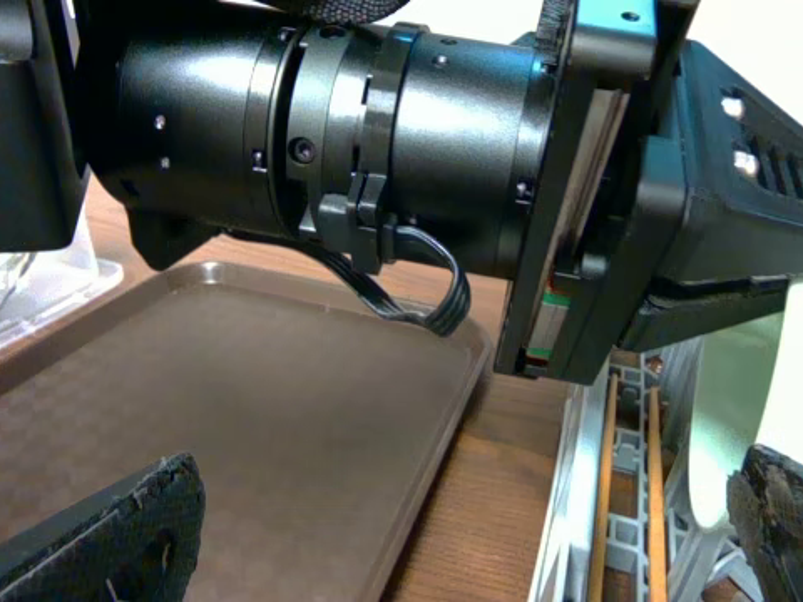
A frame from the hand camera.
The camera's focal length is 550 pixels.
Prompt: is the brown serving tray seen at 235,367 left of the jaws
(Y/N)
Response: Y

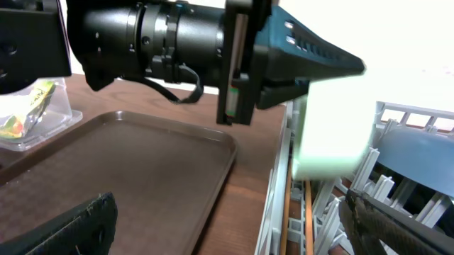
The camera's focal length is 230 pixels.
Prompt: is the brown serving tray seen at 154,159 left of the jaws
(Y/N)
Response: Y

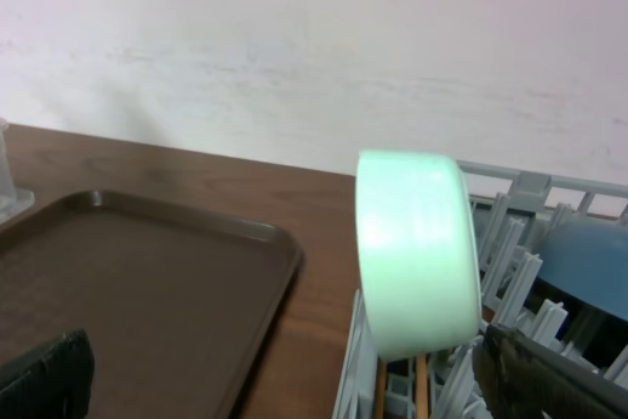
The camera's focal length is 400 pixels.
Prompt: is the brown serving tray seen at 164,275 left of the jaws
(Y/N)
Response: Y

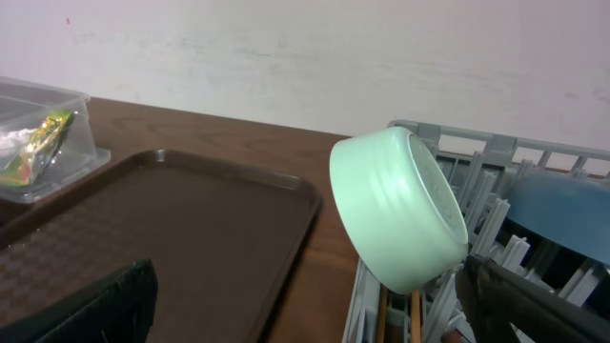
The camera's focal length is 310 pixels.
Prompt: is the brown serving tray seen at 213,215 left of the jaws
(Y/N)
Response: Y

